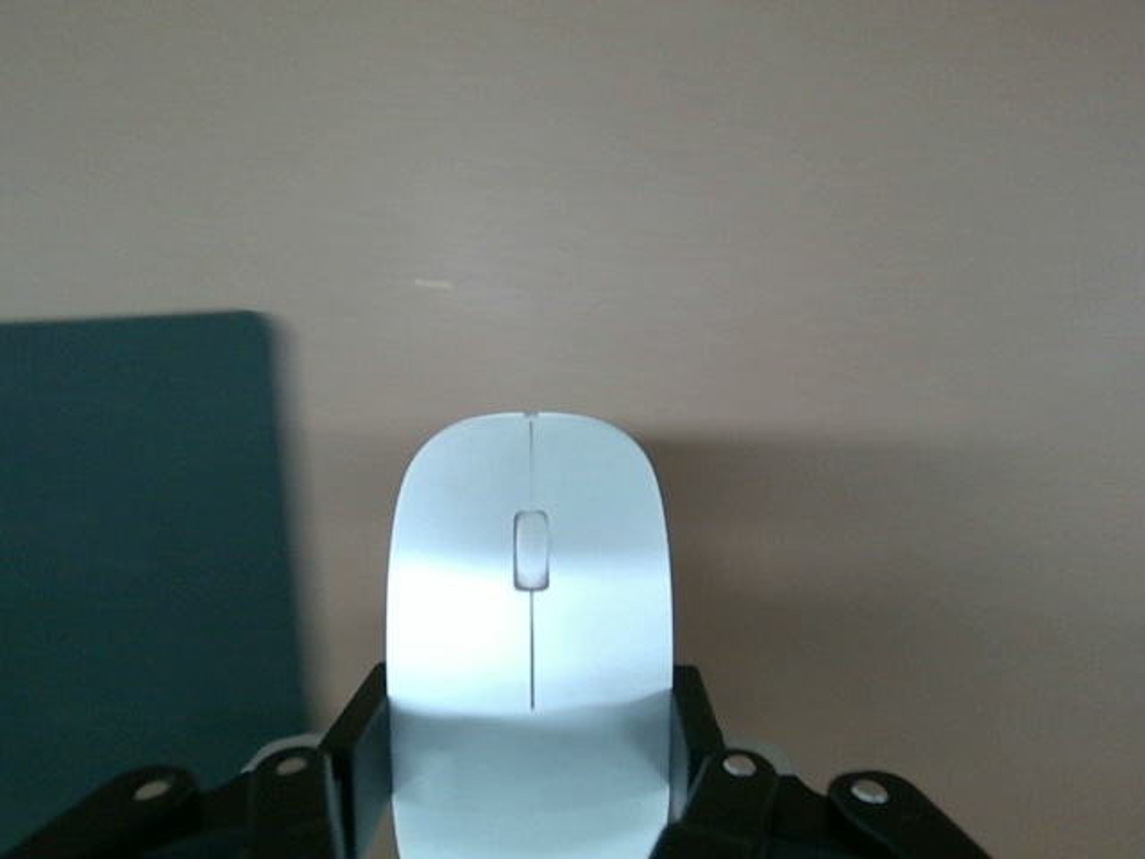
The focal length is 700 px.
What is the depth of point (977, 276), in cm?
23.5
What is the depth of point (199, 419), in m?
0.243
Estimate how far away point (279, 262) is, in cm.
23.7
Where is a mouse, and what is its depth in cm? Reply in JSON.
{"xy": [530, 573], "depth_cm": 13.8}
